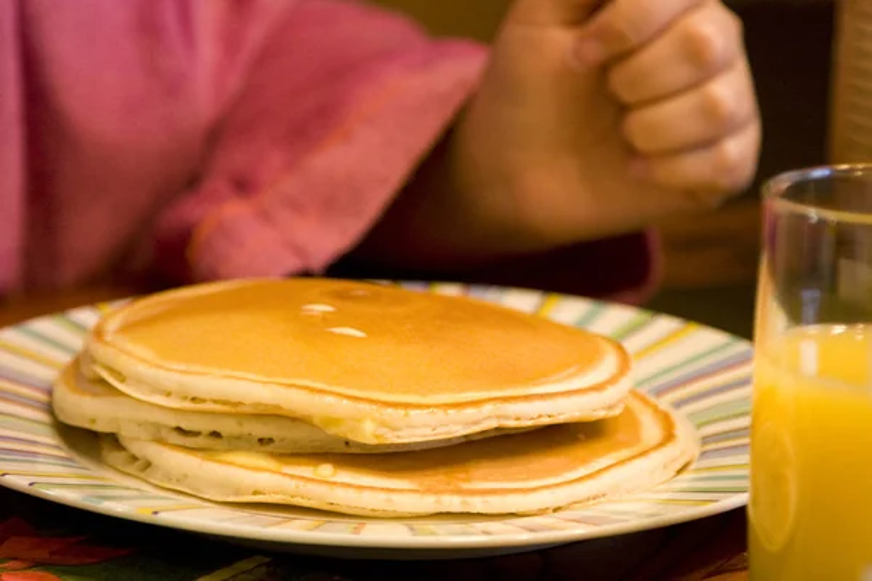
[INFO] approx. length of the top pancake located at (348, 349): 5.1 inches.
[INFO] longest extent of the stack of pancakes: 5.9 inches.
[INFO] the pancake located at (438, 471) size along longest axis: 5.3 inches.
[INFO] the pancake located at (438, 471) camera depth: 16.0 inches.
